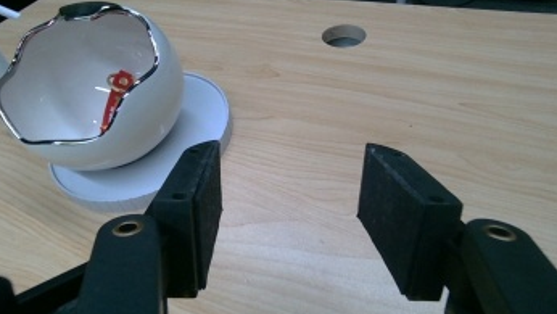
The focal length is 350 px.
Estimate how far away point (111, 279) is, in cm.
5.7
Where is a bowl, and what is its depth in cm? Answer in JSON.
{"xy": [89, 87], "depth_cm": 31.7}
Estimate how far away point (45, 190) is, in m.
0.31
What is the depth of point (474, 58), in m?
0.35
